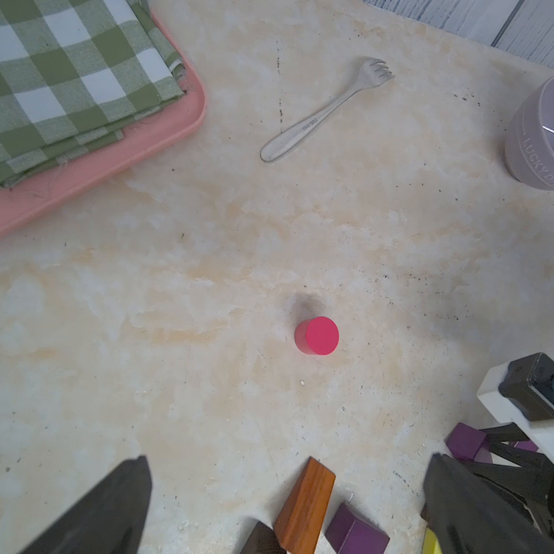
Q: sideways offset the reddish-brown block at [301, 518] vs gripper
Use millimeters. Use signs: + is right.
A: +17
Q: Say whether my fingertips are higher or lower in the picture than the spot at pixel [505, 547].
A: higher
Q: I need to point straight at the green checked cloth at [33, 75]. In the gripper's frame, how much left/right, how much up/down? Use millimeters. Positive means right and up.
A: [-187, +120]
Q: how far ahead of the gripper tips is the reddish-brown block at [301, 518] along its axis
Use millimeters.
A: 80
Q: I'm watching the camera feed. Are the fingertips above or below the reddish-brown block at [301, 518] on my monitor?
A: above
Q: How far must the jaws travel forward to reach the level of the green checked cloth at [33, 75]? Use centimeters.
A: 21.9
